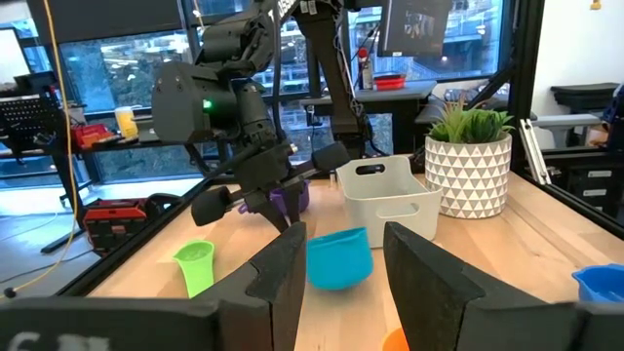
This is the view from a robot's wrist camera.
nearer to lens (pixel (x=548, y=167) / pixel (x=367, y=311)) = Pixel (x=367, y=311).
3D dist pixel (x=301, y=254) to pixel (x=103, y=73) = 4079 millimetres.
pixel (x=460, y=58)–pixel (x=21, y=168) distance = 4867 millimetres.
